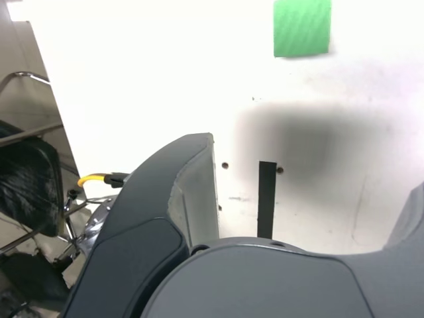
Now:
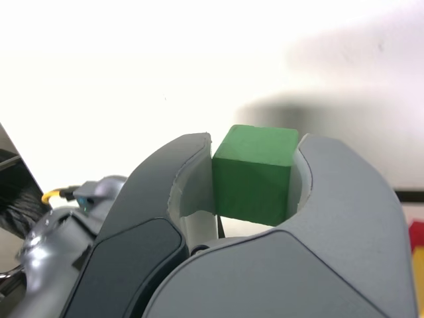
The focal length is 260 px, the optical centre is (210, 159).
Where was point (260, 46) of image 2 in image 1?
[370, 62]
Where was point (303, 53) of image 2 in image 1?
[413, 75]
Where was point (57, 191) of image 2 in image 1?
[101, 176]
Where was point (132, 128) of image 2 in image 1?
[206, 122]
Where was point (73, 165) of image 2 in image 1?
[126, 151]
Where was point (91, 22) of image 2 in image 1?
[195, 10]
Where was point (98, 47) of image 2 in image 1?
[195, 36]
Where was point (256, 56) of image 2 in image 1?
[362, 71]
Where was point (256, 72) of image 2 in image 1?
[358, 86]
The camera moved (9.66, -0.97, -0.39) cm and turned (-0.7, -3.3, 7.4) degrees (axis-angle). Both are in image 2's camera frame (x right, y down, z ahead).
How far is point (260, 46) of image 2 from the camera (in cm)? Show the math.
Match in image 1: (370, 62)
Lens distortion: small
With the camera's turn undone = (370, 62) rotated by (0.7, 3.3, -7.4) degrees = (377, 33)
Disparity in x = 377 − 260 = 117 px
Pixels from centre = 377 − 210 = 167 px
Depth = (focal length × move right − pixels from centre × move ahead) ÷ disparity = (260 × 9.66 − 167 × (-0.39)) ÷ 117 = (2511.6 − (-65.13)) ÷ 117 = 2576.73 ÷ 117 = 22.0 cm
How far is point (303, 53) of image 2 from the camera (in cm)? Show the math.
Match in image 1: (413, 75)
Lens distortion: small
With the camera's turn undone = (413, 75) rotated by (0.7, 3.3, -7.4) degrees = (426, 40)
Disparity in x = 426 − 303 = 123 px
Pixels from centre = 426 − 210 = 216 px
Depth = (focal length × move right − pixels from centre × move ahead) ÷ disparity = (260 × 9.66 − 216 × (-0.39)) ÷ 123 = (2511.6 − (-84.24)) ÷ 123 = 2595.84 ÷ 123 = 21.1 cm
